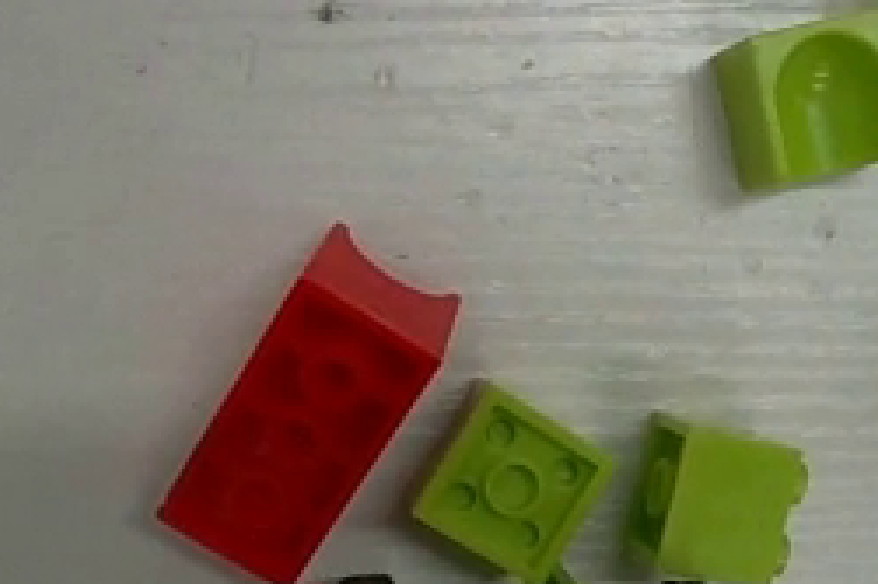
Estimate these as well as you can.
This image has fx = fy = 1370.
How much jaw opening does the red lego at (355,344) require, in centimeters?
About 1.5 cm.
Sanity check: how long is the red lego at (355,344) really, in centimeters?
About 3.3 cm.
